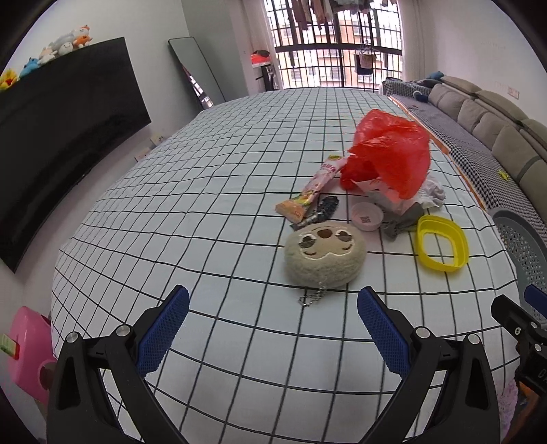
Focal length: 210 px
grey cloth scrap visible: Yes
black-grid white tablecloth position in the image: (204, 205)
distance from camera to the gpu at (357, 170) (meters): Not visible
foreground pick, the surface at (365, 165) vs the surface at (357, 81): surface at (365, 165)
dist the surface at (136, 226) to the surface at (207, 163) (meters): 0.20
